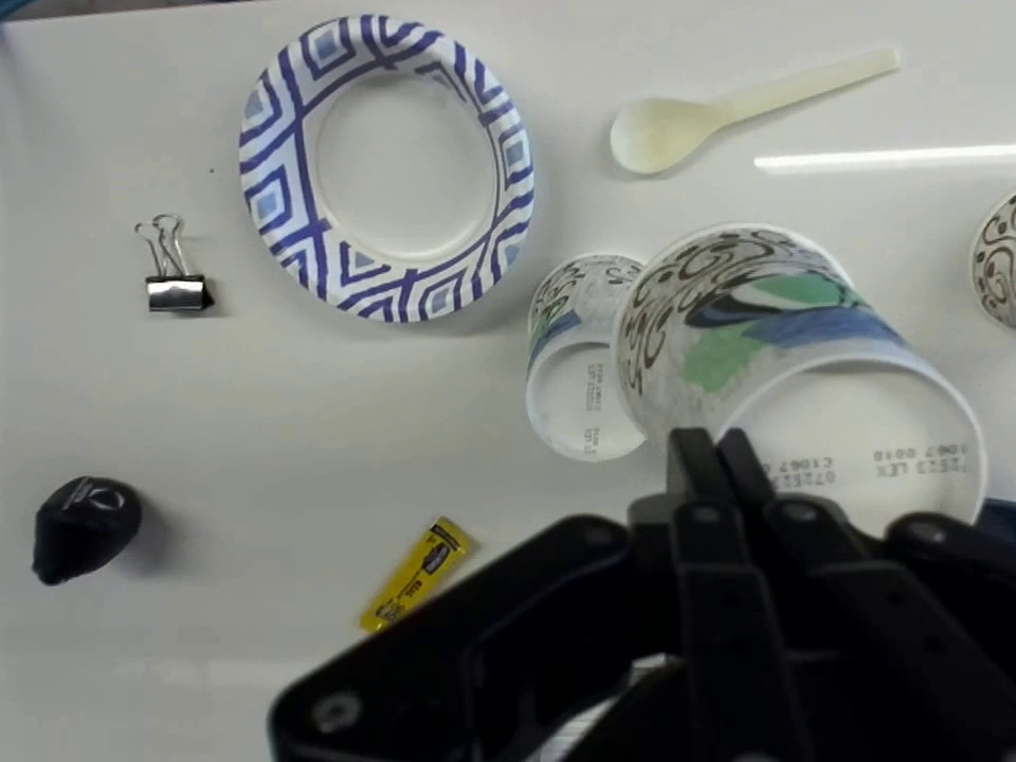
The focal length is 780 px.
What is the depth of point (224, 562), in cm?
54.0
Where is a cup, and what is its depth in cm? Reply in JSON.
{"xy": [583, 393], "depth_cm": 35.2}
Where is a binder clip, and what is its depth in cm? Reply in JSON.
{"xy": [179, 294], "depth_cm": 45.1}
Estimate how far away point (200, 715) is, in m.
0.599
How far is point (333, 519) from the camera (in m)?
0.518
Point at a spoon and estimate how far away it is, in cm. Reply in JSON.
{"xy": [673, 133], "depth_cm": 40.0}
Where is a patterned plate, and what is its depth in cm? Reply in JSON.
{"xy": [277, 159], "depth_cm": 40.5}
